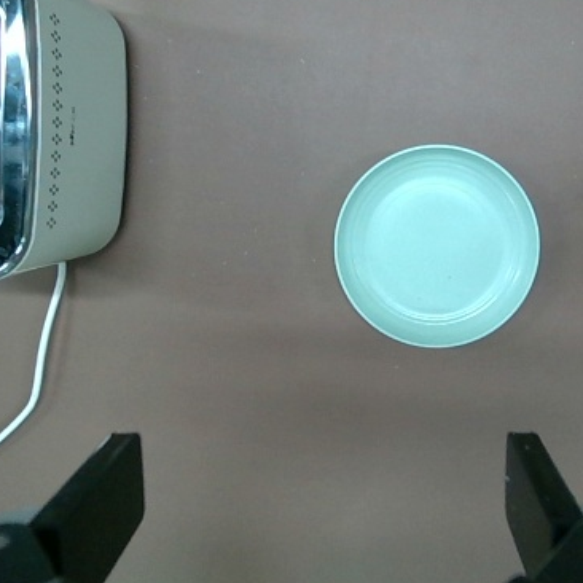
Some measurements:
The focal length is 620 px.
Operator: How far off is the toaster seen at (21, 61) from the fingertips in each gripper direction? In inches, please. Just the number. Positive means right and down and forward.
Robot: (-9.4, -5.8, +11.6)
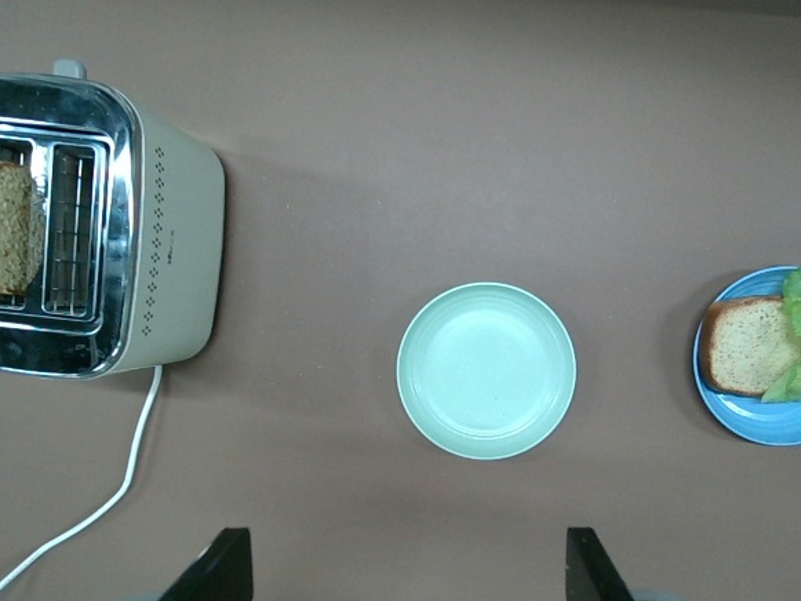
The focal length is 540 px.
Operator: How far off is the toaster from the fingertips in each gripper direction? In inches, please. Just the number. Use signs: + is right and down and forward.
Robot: (-9.9, -6.2, +11.3)
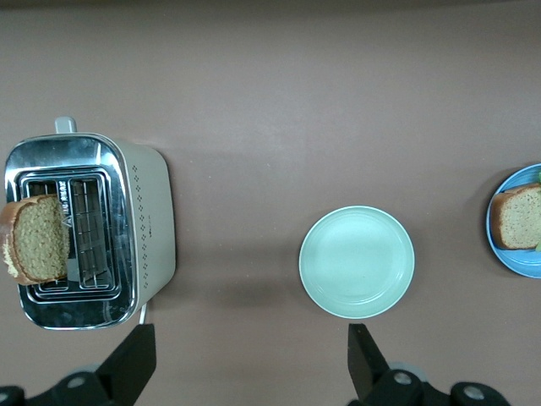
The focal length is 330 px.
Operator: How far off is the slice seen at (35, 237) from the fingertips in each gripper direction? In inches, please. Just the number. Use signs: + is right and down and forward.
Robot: (-10.8, -0.2, +8.8)
